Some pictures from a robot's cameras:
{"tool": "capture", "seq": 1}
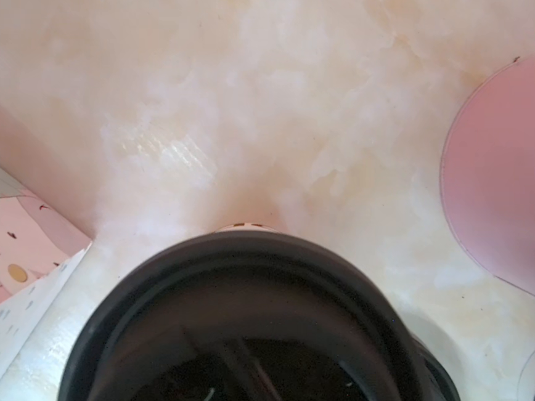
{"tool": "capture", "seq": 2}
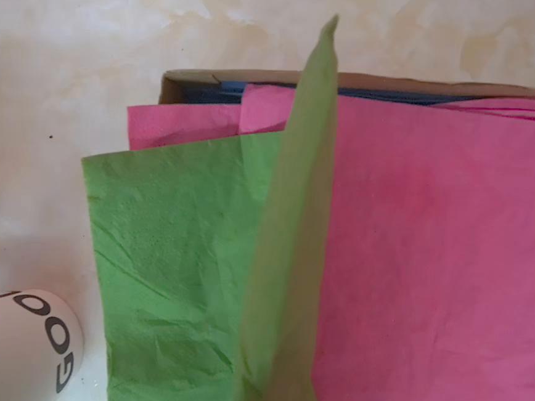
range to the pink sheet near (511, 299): 17.7 centimeters
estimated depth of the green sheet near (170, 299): 17.7 centimeters
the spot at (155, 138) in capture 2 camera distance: 16.3 centimeters
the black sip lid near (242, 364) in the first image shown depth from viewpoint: 8.2 centimeters
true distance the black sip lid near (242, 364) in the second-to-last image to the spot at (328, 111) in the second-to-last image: 14.2 centimeters
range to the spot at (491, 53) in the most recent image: 20.9 centimeters
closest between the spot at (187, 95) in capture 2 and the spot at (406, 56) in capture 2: the spot at (187, 95) in capture 2
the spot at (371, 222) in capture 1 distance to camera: 20.7 centimeters
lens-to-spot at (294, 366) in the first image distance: 8.5 centimeters
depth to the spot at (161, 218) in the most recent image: 16.7 centimeters
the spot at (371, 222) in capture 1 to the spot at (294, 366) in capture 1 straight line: 13.2 centimeters
